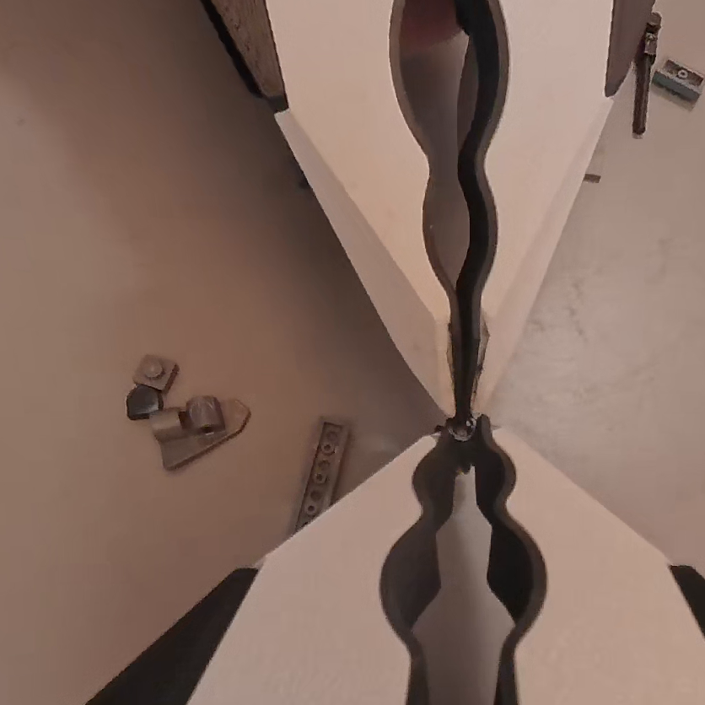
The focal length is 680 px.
Roughly how far is the surface at (270, 185) from the surface at (104, 34) in the actual scene? Round it. 0.07 metres
How far is the surface at (270, 185) from me, looking through this camera? Round it. 0.21 metres
For this image, determine the depth of the surface at (156, 254). Round it. 0.20 metres
What is the true 3D distance from the surface at (275, 454) to the surface at (637, 13)? Round it. 0.12 metres
Which of the surface at (637, 13) and the surface at (203, 220) is the camera farther from? The surface at (203, 220)
